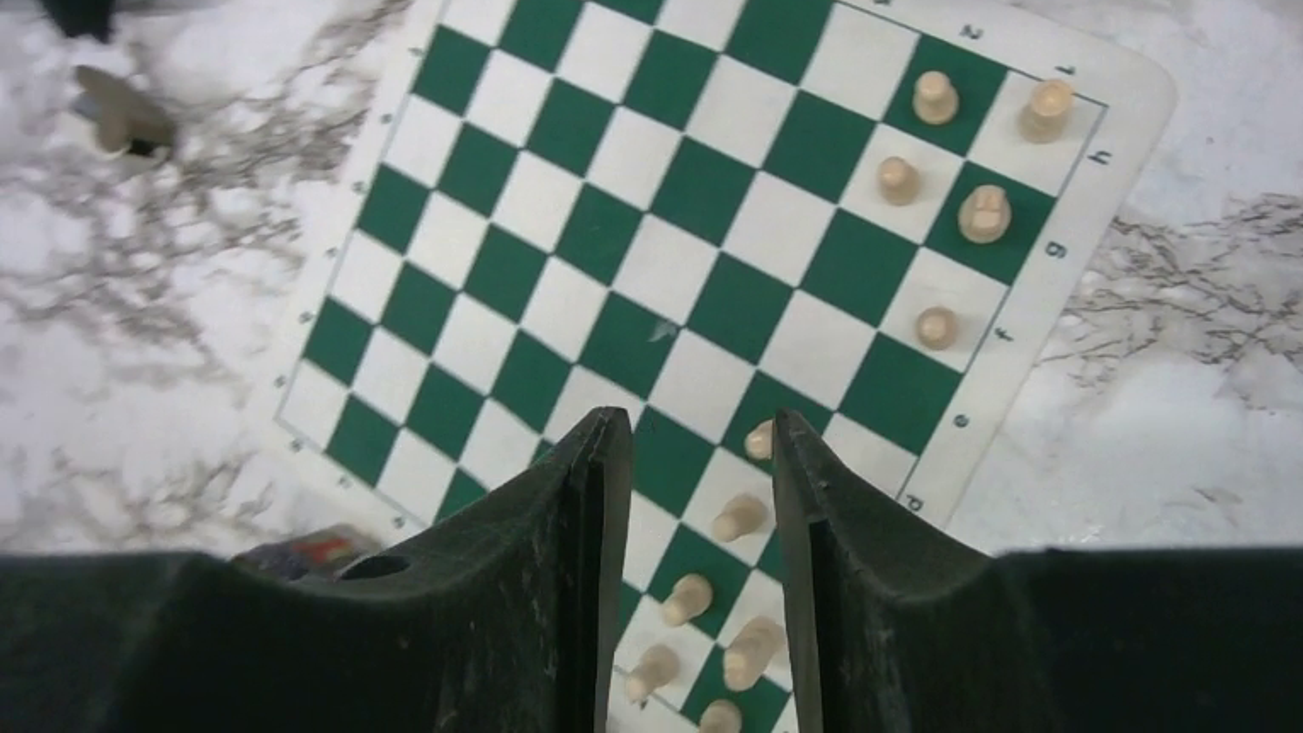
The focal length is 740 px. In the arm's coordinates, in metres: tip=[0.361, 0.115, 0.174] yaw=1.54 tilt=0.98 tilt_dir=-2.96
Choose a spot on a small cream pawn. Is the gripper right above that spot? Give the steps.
Small cream pawn: pixel (688, 601)
Going straight down, the gripper lands at: (832, 402)
Gap right in the picture ≈ -0.060 m
Gap up in the picture ≈ -0.081 m
Picture right, in the arm's axes = (cos(yaw), sin(yaw)) = (cos(1.54), sin(1.54)) = (0.031, 1.000)
Picture up, in the arm's axes = (-sin(yaw), cos(yaw)) = (-1.000, 0.031)
Move = gap right × picture right + gap up × picture up = -0.060 × (0.031, 1.000) + (-0.081) × (-1.000, 0.031) = (0.079, -0.063) m
Target = tip + move = (0.361, 0.115) + (0.079, -0.063) = (0.440, 0.052) m
Length of the move = √(0.079² + (-0.063)²) = 0.101 m
Lined up (within 0.02 m)? 0.101 ≥ 0.02, so no
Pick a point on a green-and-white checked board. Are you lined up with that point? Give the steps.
Green-and-white checked board: pixel (623, 240)
Going straight down, the gripper lands at: (832, 402)
Gap right in the picture ≈ -0.090 m
Gap up in the picture ≈ 0.071 m
Picture right, in the arm's axes = (cos(yaw), sin(yaw)) = (cos(1.54), sin(1.54)) = (0.031, 1.000)
Picture up, in the arm's axes = (-sin(yaw), cos(yaw)) = (-1.000, 0.031)
Move = gap right × picture right + gap up × picture up = -0.090 × (0.031, 1.000) + 0.071 × (-1.000, 0.031) = (-0.074, -0.088) m
Target = tip + move = (0.361, 0.115) + (-0.074, -0.088) = (0.287, 0.027) m
Length of the move = √((-0.074)² + (-0.088)²) = 0.115 m
Lined up (within 0.02 m)? 0.115 ≥ 0.02, so no
